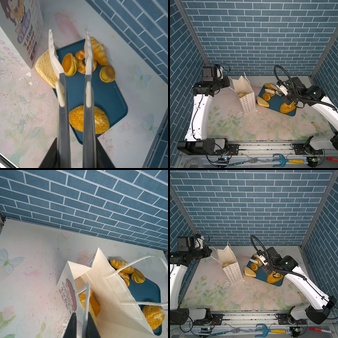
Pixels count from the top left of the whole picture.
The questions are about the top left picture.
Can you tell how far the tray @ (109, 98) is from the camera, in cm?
44.7 cm
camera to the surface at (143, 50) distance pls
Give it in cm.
54.7 cm
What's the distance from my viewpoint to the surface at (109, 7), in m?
0.488 m
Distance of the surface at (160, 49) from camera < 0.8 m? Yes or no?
Yes
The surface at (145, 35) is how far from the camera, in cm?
48.9 cm
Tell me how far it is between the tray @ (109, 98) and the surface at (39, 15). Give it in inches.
16.6 in
